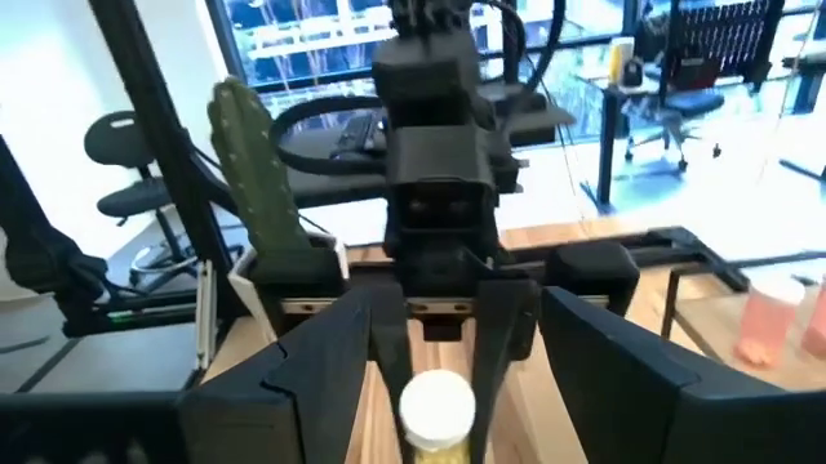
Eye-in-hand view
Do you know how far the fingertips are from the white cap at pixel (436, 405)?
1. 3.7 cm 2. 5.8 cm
2

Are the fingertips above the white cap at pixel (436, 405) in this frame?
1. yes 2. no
1

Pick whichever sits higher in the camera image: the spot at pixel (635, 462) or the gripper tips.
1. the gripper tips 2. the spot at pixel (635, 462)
1

